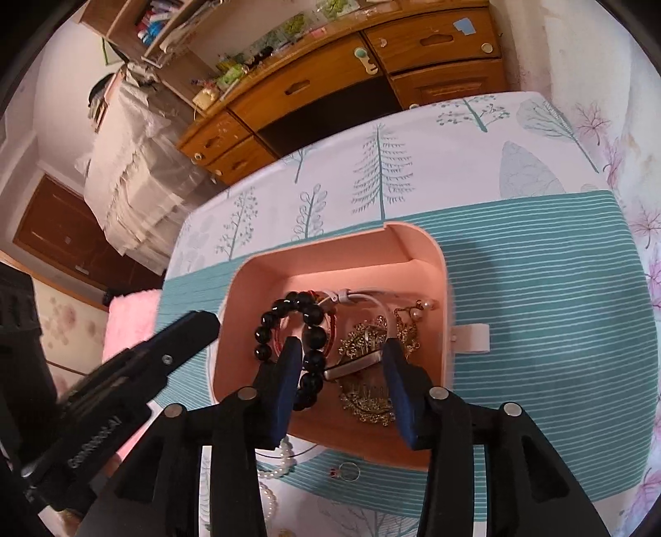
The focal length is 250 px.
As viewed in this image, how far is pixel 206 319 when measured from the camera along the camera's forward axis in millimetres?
126

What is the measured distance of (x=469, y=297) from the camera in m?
0.154

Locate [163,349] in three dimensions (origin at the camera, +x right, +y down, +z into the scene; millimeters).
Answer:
(-87, 32, 99)

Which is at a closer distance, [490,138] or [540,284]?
[540,284]

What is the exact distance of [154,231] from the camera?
3.969 feet

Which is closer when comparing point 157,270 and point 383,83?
point 383,83

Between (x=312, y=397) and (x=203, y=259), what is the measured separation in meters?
0.303

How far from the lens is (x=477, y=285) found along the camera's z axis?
153mm

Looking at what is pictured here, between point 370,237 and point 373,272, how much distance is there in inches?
1.62

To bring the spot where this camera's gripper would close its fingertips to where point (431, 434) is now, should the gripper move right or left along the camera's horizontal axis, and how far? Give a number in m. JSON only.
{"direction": "right", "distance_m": 0.025}

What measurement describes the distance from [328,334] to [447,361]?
0.325 ft

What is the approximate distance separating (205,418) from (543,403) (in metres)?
0.173

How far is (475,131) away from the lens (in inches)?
7.59

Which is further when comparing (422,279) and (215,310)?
(215,310)

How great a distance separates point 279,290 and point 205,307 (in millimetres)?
143

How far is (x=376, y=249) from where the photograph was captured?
173 millimetres

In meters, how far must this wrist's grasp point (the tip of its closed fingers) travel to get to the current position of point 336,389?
0.059

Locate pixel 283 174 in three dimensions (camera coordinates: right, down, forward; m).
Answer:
(-0.080, -0.150, 0.320)

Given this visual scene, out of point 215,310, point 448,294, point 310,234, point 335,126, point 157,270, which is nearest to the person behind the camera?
point 448,294

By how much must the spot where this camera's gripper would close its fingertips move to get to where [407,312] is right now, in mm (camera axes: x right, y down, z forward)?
(44, -18, 39)

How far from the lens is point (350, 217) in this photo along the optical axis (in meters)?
0.229

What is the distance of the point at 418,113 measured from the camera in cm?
23.8

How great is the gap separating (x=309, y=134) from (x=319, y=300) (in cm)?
78.9

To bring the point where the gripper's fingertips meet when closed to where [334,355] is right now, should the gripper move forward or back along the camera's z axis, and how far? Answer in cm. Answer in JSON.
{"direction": "forward", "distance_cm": 5.3}

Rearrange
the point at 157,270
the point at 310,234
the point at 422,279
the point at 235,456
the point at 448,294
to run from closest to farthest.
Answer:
the point at 235,456 < the point at 448,294 < the point at 422,279 < the point at 310,234 < the point at 157,270

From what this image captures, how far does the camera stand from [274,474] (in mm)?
168

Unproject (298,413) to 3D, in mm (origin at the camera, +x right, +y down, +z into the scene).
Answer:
(-33, 100, 177)
